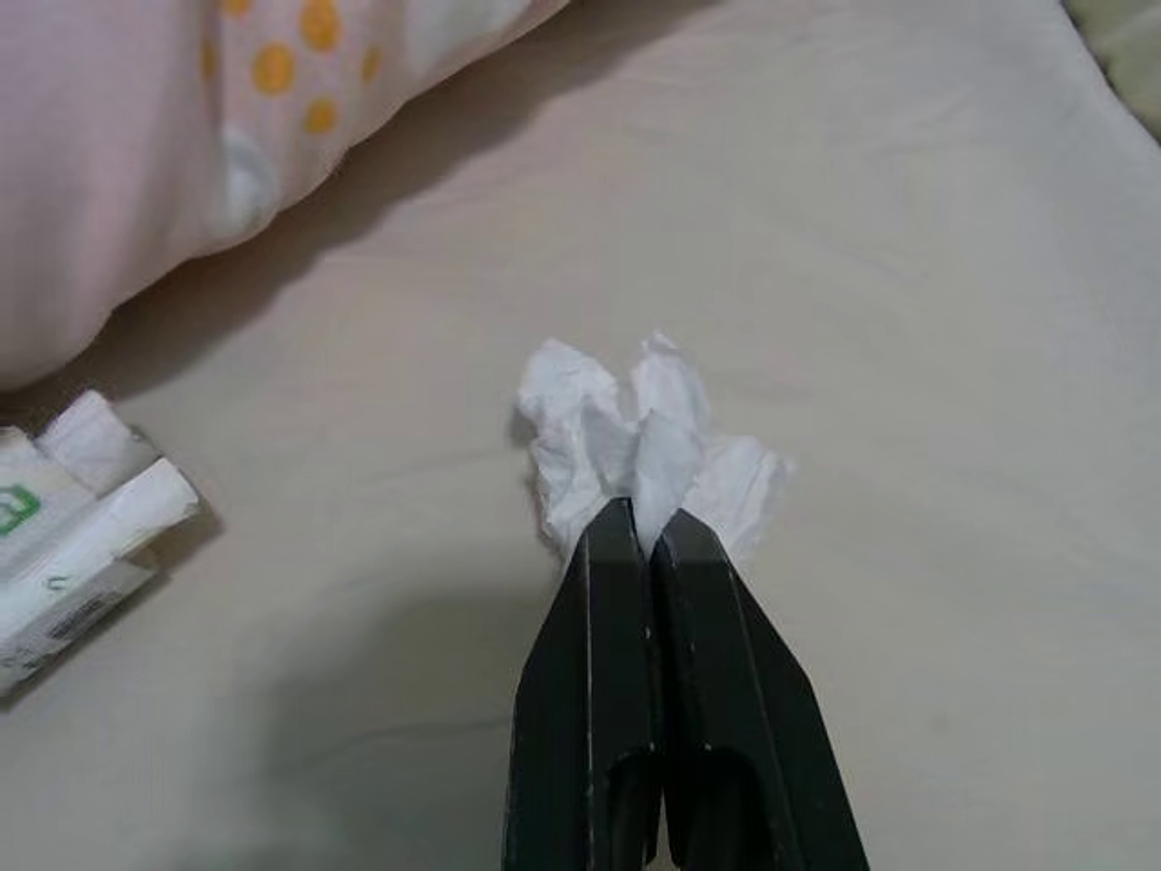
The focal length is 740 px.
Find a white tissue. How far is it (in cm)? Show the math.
Location: (610, 440)
Edge pixels: (531, 445), (762, 448)
Apparent size = √((762 - 531)² + (448 - 445)²) = 231 px
True size ≈ 3.9 cm
Distance from the camera = focal length · true size / apparent size = 740 · 3.9 / 231 = 12.5 cm
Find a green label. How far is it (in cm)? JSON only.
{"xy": [19, 499], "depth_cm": 11.5}
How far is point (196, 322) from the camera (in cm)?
14.7
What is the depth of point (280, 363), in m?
0.143
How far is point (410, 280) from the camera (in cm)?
15.5
